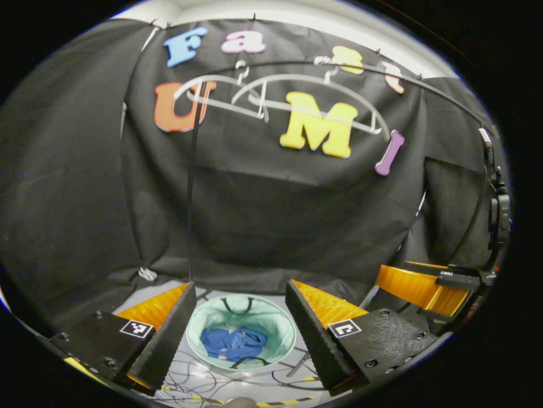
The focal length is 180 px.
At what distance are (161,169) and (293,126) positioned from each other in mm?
609

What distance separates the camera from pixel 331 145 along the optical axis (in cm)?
71.1

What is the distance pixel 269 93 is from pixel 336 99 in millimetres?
293

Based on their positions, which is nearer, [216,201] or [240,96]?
[240,96]

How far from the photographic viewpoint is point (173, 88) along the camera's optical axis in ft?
1.787

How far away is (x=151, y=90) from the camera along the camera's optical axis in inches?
20.74

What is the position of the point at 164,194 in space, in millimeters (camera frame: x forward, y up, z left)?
(749, 57, 501)

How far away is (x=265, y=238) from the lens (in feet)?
2.730

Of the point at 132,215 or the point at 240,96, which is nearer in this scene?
the point at 240,96

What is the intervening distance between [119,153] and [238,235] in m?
0.779

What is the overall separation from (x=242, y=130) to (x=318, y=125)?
0.313m

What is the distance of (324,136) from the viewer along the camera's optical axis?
698 mm

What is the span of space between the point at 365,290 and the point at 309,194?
2.723 feet

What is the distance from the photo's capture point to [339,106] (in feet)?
2.090

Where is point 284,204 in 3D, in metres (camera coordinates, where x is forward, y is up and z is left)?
(0.782, -0.001, -0.058)

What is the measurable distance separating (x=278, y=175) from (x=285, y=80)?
0.478 m

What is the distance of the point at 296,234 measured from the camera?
83.8cm

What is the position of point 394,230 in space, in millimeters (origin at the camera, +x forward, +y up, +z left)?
(751, -143, -629)

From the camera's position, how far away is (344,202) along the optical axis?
777 mm

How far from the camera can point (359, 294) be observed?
0.947 meters
